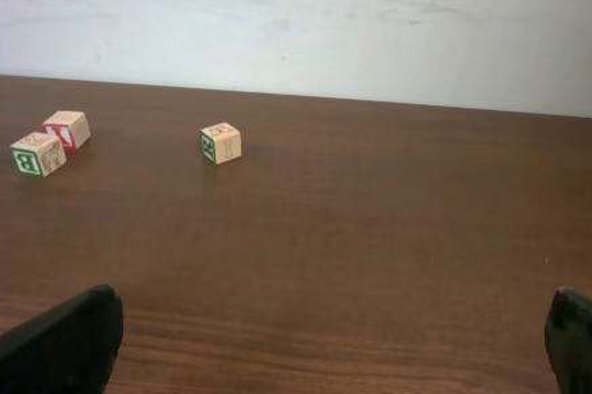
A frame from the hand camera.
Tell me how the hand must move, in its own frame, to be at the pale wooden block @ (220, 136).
Move the gripper 12 cm left, 10 cm down and 35 cm forward.

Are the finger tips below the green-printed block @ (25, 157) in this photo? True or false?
True.

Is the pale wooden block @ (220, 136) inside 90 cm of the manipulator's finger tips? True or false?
True.

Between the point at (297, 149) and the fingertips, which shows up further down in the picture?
The fingertips are further down in the picture.

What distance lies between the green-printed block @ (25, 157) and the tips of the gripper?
43 cm in a straight line.

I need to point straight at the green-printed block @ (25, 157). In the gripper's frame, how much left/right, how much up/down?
Go 29 cm left and 11 cm down.

